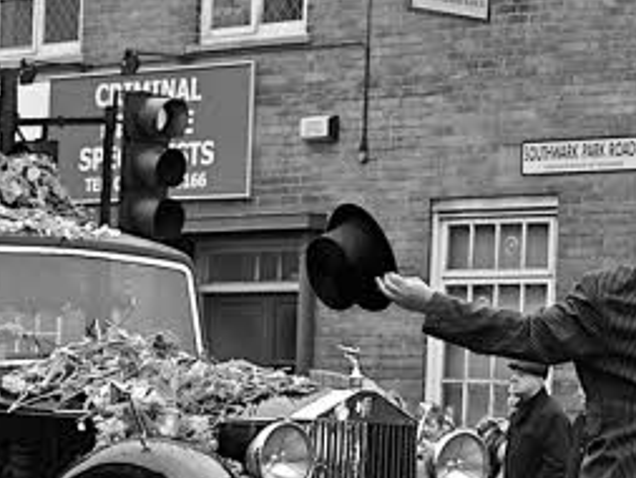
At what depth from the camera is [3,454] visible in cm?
1426

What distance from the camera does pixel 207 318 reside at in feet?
86.5

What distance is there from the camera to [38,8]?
92.1 ft

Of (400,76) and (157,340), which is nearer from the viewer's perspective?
(157,340)

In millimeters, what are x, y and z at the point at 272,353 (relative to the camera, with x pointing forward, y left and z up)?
(26009, 389, -986)

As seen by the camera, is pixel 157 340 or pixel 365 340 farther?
pixel 365 340

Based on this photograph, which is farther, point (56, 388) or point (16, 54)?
point (16, 54)

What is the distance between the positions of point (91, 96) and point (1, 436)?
13.2 metres

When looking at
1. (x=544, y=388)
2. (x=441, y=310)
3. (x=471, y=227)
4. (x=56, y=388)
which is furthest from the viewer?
(x=471, y=227)

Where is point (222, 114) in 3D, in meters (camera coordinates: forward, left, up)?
(26.19, 0.83, 1.08)

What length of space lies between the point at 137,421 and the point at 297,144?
1207cm

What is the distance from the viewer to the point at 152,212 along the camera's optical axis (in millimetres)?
19096

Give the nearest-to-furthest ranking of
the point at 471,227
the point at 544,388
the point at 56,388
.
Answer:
the point at 56,388 < the point at 544,388 < the point at 471,227

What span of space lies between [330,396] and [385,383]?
1124cm

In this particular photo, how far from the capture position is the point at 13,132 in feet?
68.3

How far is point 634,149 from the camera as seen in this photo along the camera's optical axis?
23414 millimetres

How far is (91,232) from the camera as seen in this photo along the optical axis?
1549cm

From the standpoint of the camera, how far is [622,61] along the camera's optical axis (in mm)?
23699

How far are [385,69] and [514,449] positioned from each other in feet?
24.3

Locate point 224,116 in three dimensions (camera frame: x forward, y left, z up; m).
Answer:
(26.16, 0.81, 1.06)

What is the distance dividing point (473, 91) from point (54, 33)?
16.7 ft

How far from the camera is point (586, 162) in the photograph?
23.7 metres

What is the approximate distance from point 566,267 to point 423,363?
1.70 metres
